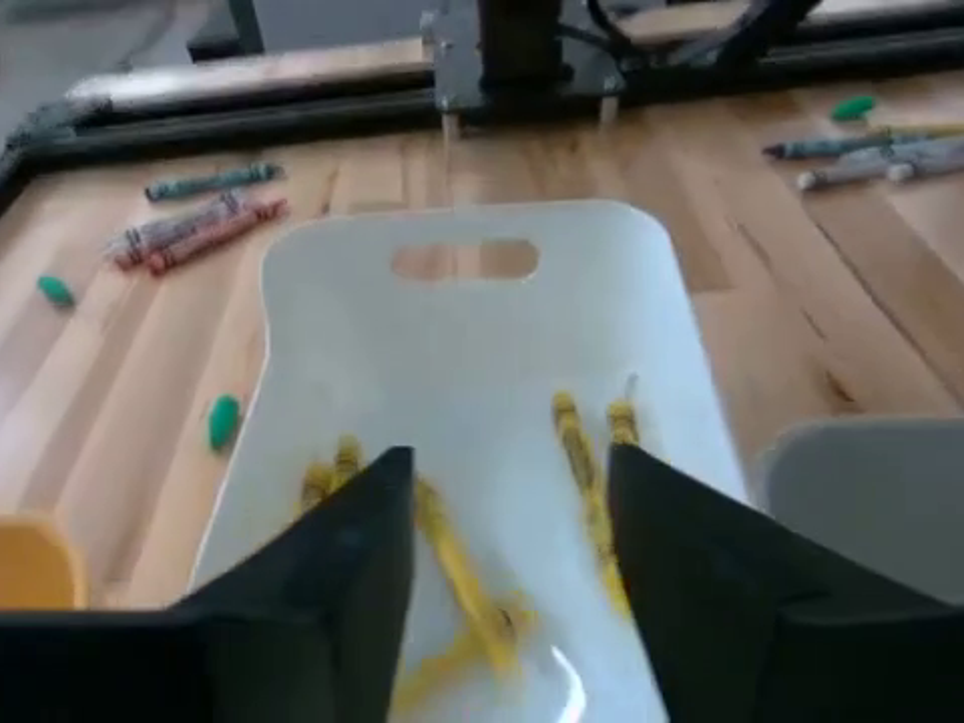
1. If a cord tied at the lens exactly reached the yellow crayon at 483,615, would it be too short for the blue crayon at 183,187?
yes
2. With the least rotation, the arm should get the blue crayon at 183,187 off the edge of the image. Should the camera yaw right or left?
right
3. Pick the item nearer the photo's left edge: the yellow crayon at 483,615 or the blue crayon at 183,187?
the blue crayon
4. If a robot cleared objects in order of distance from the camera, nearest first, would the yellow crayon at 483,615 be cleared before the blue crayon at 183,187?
yes
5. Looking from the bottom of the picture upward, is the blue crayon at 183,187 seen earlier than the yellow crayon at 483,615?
no
